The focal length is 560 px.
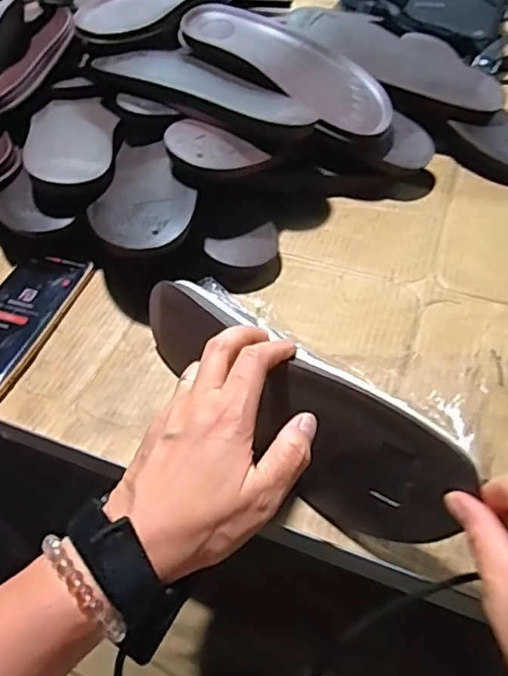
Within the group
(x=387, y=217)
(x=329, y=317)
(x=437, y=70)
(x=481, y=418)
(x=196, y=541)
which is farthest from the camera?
(x=437, y=70)

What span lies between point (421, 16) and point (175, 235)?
24.39 inches

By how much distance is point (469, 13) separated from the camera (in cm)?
80.2

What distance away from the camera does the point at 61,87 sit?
615 millimetres

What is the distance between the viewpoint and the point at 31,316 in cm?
50.3

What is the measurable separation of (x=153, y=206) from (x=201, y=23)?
0.287 metres

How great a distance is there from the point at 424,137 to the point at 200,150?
265 millimetres

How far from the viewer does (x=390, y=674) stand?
47.4 centimetres

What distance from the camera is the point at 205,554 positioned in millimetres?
293

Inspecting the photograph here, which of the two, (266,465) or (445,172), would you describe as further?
(445,172)

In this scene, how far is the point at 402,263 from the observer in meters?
0.541

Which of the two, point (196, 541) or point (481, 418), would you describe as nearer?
point (196, 541)

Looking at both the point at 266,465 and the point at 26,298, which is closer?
the point at 266,465

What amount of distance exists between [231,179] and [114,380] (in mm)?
207

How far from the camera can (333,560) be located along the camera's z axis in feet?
1.228

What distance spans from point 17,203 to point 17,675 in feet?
1.358

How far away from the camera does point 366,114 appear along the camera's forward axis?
0.582m

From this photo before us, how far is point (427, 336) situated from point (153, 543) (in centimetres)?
30.0

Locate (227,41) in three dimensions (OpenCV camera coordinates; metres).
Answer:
(-0.031, -0.340, 0.618)

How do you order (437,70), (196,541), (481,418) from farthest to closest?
(437,70), (481,418), (196,541)

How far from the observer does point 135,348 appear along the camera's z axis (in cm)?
48.8

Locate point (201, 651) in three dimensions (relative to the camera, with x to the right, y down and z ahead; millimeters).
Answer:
(-40, 236, 441)

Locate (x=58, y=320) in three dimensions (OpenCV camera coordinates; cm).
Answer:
(-17.8, -1.6, 50.6)
